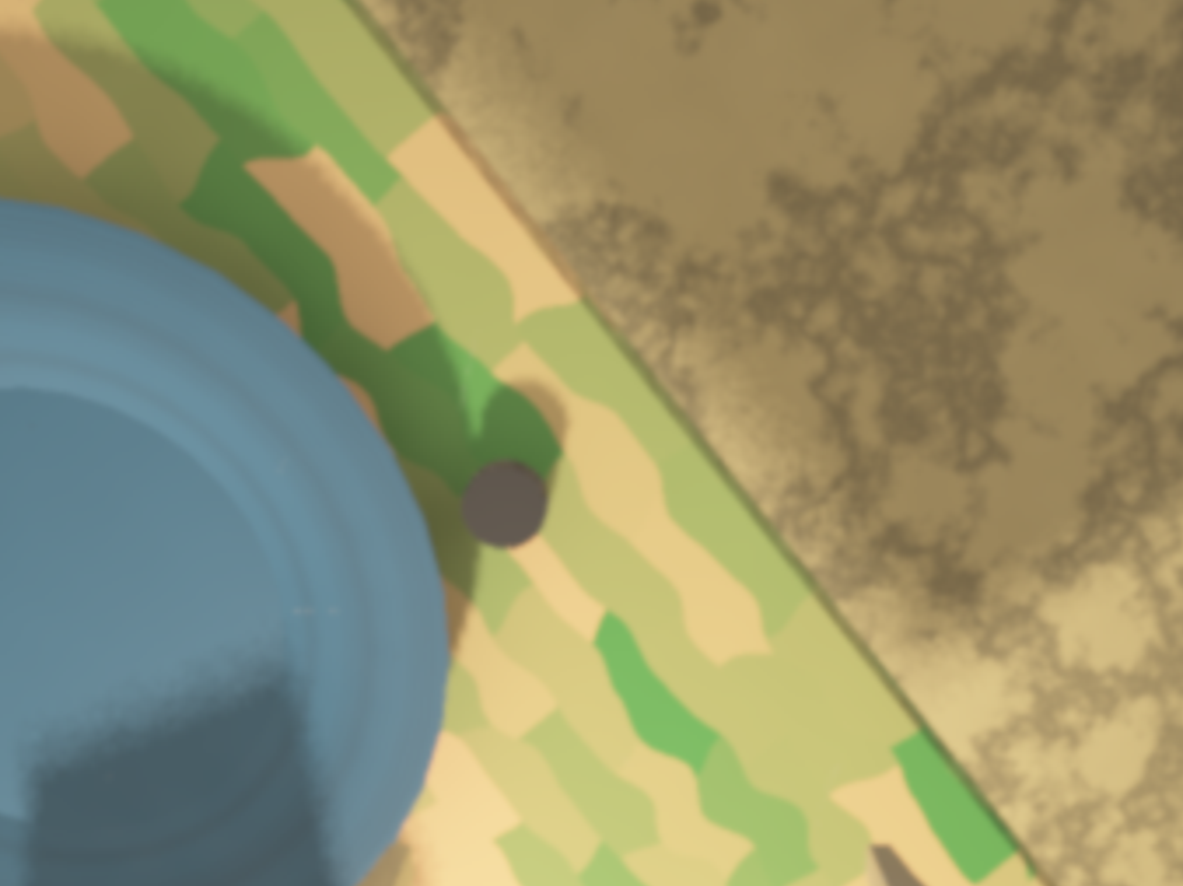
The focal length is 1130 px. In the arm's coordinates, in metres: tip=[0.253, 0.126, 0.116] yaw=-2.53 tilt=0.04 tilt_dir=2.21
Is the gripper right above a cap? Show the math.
Cap: pixel (505, 506)
Going straight down, the gripper lands at: (634, 475)
Offset right in the image ≈ -0.040 m
Offset up in the image ≈ -0.006 m
Image right, in the arm's axes = (cos(yaw), sin(yaw)) = (cos(-2.53), sin(-2.53)) = (-0.819, -0.574)
Image up, in the arm's axes = (-sin(yaw), cos(yaw)) = (0.574, -0.819)
Move = offset right * image right + offset up * image up = -0.040 * (-0.819, -0.574) + (-0.006) * (0.574, -0.819) = (0.029, 0.028) m
New position = tip + move = (0.253, 0.126) + (0.029, 0.028) = (0.282, 0.154) m
Distance to move = sqrt(0.029^2 + 0.028^2) = 0.040 m
Lined up (within 0.02 m)? 0.040 >= 0.02, so no
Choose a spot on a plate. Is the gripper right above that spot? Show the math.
Plate: pixel (54, 597)
Going straight down, the gripper lands at: (634, 475)
Offset right in the image ≈ -0.188 m
Offset up in the image ≈ -0.037 m
Image right, in the arm's axes = (cos(yaw), sin(yaw)) = (cos(-2.53), sin(-2.53)) = (-0.819, -0.574)
Image up, in the arm's axes = (-sin(yaw), cos(yaw)) = (0.574, -0.819)
Move = offset right * image right + offset up * image up = -0.188 * (-0.819, -0.574) + (-0.037) * (0.574, -0.819) = (0.133, 0.138) m
New position = tip + move = (0.253, 0.126) + (0.133, 0.138) = (0.386, 0.264) m
Distance to move = sqrt(0.133^2 + 0.138^2) = 0.192 m
Lined up (within 0.02 m)? 0.192 >= 0.02, so no
